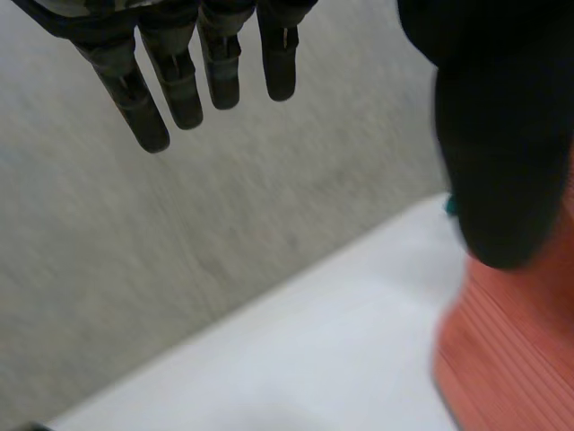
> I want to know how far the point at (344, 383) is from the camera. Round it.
13 in
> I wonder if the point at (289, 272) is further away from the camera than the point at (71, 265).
Yes
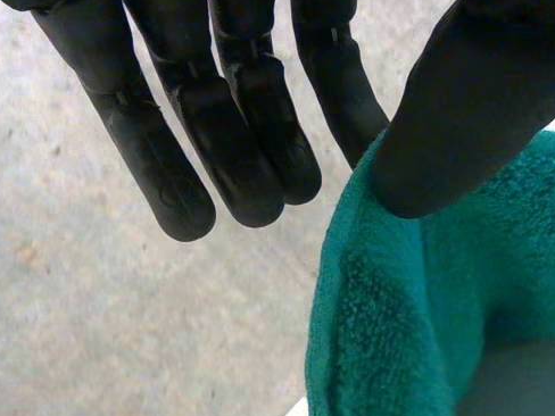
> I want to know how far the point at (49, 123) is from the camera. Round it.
24 in
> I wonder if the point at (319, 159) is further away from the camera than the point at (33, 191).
Yes
